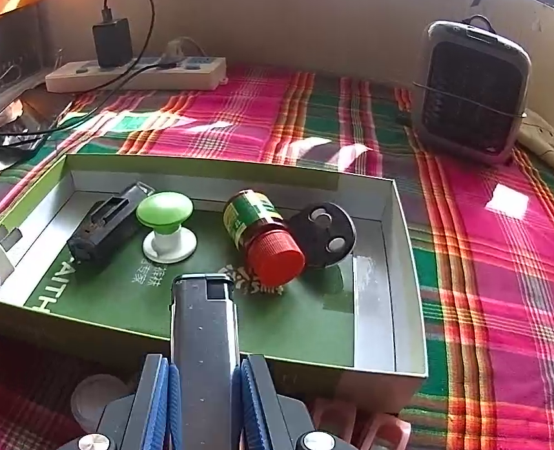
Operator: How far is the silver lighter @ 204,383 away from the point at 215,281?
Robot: 41 millimeters
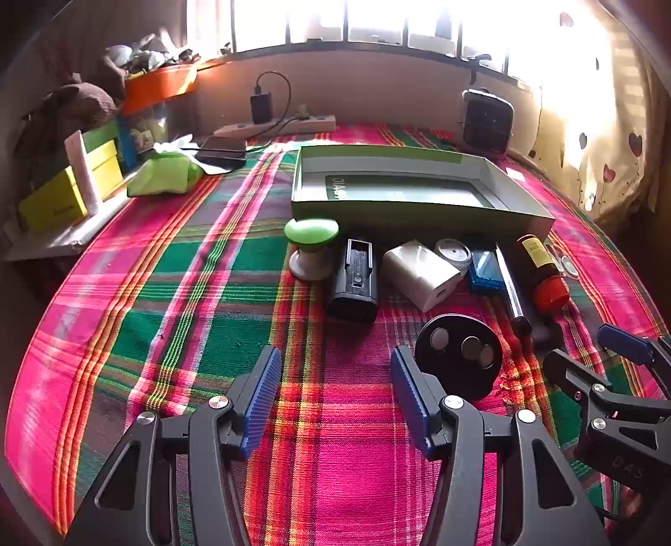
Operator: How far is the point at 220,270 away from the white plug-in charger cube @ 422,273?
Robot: 135 millimeters
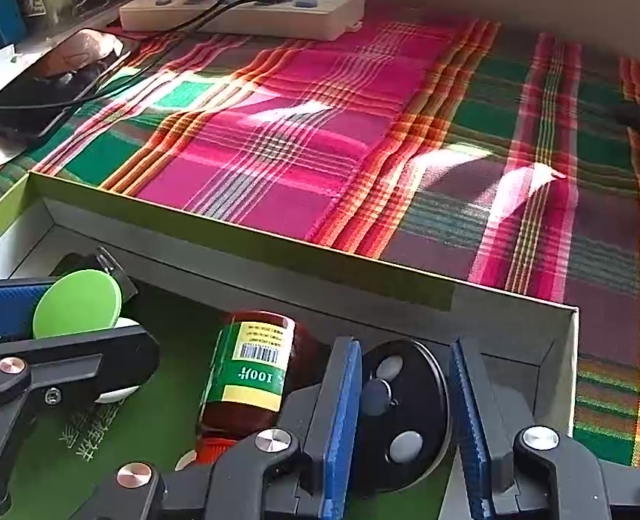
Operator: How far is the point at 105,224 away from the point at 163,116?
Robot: 115 millimeters
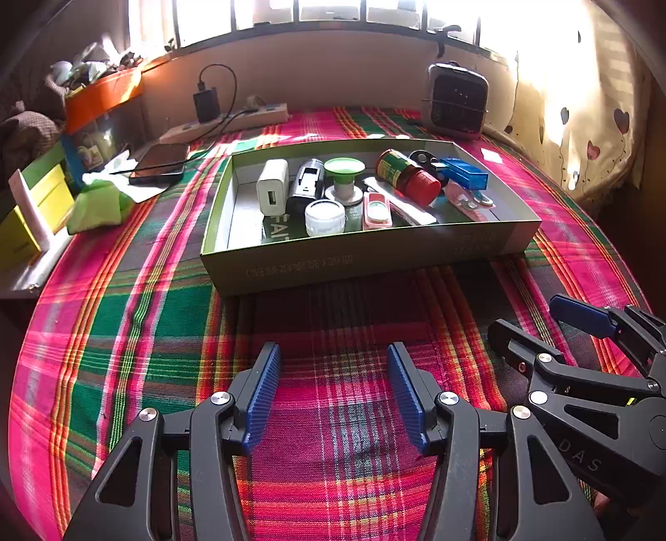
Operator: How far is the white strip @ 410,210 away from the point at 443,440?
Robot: 165 millimeters
